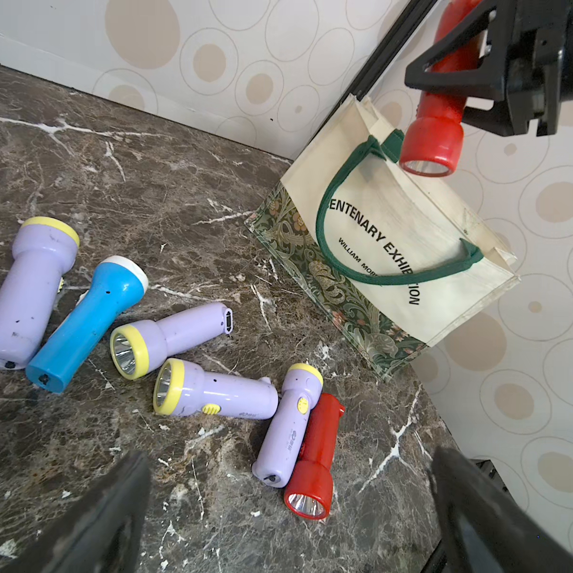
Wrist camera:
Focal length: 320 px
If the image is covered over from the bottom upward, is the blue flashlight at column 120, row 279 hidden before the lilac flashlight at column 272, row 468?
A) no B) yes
A
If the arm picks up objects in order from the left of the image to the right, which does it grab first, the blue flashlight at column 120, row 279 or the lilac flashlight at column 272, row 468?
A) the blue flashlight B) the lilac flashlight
A
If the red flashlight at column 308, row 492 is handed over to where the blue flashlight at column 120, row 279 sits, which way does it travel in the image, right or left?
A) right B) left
B
